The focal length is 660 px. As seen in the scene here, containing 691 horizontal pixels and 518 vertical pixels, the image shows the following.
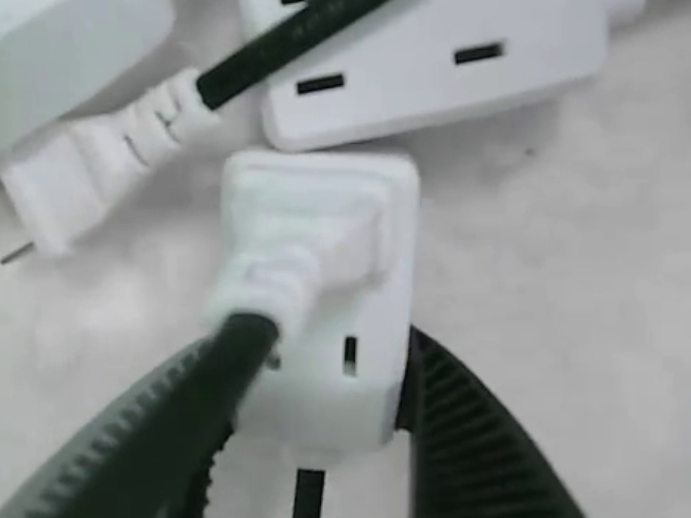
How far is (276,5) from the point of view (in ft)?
0.30

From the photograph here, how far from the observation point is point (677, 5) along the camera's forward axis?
0.362ft

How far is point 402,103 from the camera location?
3.84 inches

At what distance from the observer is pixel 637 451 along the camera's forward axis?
135mm

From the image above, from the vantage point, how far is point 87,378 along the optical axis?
0.13 m

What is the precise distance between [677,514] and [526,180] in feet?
0.25

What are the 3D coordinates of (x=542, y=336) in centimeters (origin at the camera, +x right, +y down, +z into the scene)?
(3.6, 1.4, 12.8)

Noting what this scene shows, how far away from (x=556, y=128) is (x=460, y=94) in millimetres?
27

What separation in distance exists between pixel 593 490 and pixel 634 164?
6.5cm

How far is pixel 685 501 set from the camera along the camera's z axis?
0.14m

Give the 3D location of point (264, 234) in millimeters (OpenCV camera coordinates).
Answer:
(-14, -4, 112)

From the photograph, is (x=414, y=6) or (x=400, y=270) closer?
(x=414, y=6)

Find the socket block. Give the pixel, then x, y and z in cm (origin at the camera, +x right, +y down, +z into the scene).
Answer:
(472, 56), at (1.8, -2.9, 9.5)

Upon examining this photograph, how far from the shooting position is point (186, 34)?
4.30 inches

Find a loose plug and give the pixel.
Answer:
[67,187]

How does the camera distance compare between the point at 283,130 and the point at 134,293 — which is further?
the point at 134,293

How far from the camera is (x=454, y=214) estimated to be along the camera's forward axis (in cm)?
12.0

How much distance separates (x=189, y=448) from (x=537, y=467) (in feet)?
0.21
